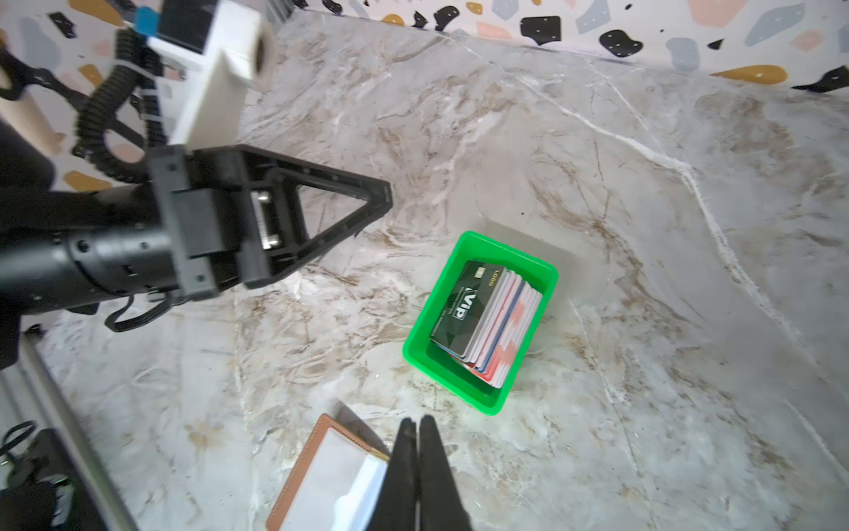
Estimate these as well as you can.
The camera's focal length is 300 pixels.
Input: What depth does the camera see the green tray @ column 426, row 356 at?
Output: 28.3 centimetres
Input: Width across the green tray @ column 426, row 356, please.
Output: 9.5 centimetres
